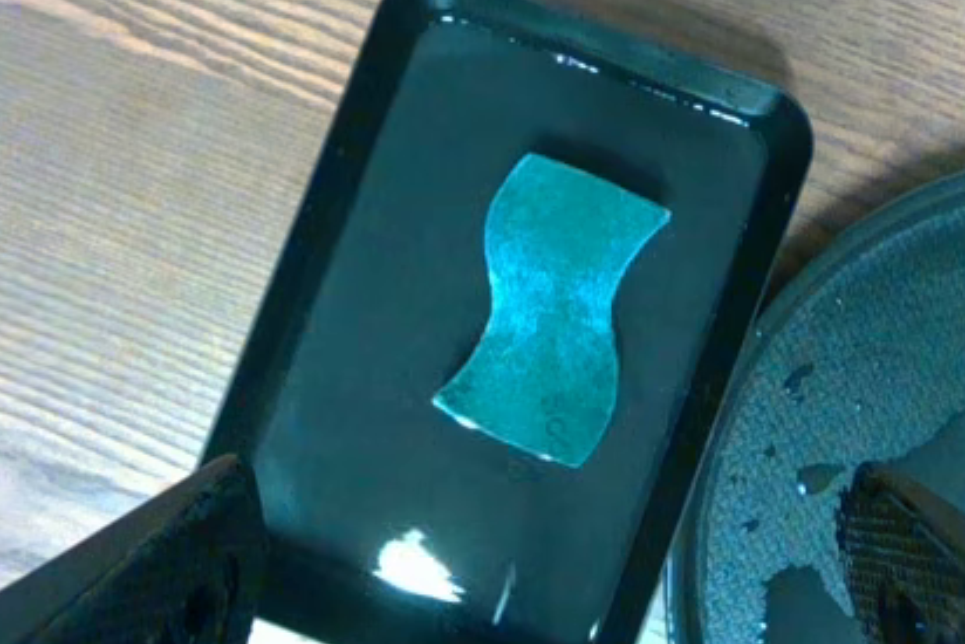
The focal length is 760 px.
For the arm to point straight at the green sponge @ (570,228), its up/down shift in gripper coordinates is 0.066 m down.
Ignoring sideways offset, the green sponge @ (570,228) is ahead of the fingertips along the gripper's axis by 0.214 m.
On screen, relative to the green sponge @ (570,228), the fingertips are lower.
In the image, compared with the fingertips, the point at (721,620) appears lower.
